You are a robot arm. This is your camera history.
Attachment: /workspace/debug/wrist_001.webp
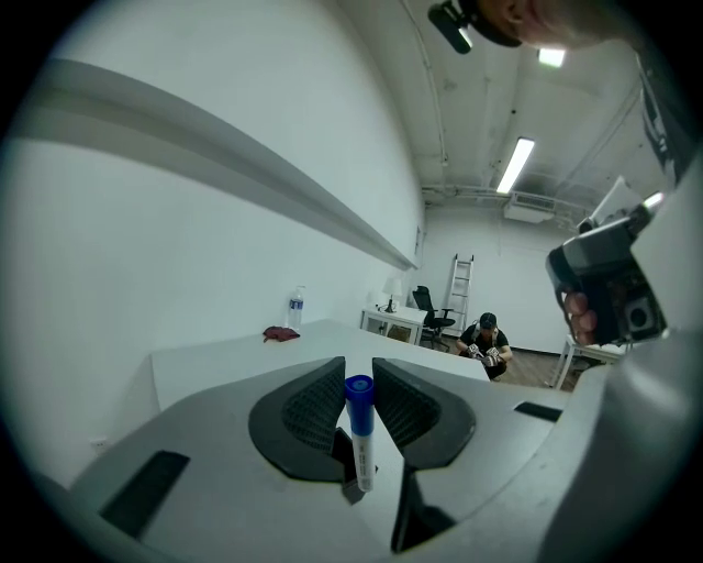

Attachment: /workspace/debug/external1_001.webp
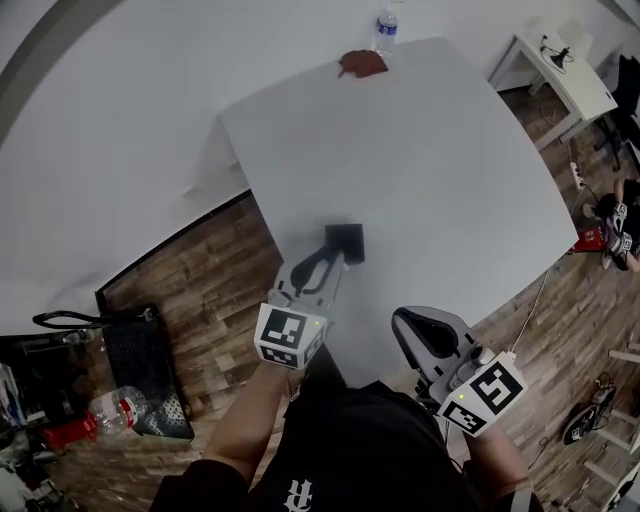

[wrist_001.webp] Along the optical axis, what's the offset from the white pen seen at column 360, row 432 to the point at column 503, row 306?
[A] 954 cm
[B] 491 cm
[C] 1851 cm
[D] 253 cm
D
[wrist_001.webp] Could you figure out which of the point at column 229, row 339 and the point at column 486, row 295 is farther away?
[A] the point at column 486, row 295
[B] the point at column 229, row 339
A
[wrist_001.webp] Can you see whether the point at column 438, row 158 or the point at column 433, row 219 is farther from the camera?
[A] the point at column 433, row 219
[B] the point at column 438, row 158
A
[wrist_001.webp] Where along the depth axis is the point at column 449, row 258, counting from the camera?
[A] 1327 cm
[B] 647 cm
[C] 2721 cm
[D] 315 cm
D
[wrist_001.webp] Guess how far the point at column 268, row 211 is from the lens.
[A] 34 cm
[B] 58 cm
B
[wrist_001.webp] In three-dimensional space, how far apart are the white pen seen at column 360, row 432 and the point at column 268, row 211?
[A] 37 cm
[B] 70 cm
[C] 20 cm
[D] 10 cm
B
